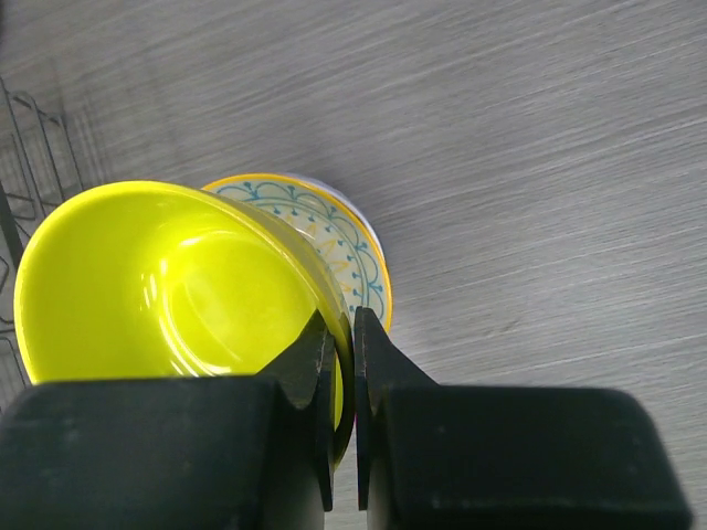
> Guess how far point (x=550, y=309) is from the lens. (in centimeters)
Along the camera's viewing axis, point (x=550, y=309) is 29.8 centimeters out.
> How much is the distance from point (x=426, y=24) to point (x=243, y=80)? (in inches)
Measured point to point, point (x=426, y=24) and point (x=243, y=80) are 5.6 inches apart.
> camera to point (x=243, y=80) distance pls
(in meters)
Point (x=243, y=80) appears at a camera distance of 0.333 meters.
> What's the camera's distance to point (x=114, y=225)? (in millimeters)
Point (x=114, y=225) appears at a camera distance of 140 millimeters.
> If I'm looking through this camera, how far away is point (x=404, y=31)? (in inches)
The range from the camera to point (x=404, y=31) is 12.2 inches.
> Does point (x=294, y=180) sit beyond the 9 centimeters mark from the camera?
yes
